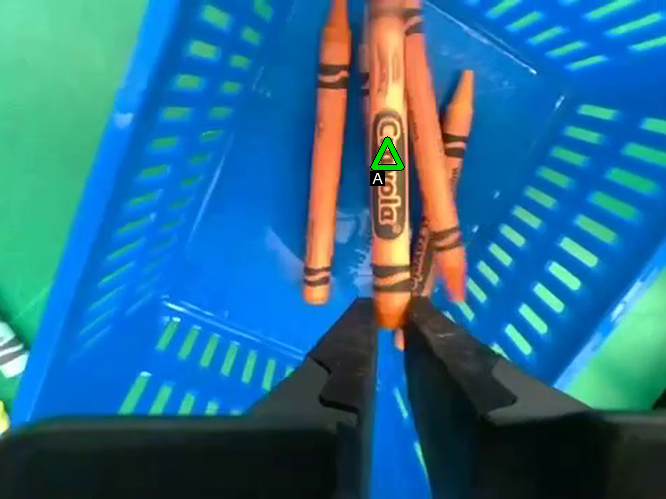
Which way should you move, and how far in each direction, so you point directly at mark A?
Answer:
left by 4 mm, up by 40 mm
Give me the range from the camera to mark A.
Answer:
around 97 mm
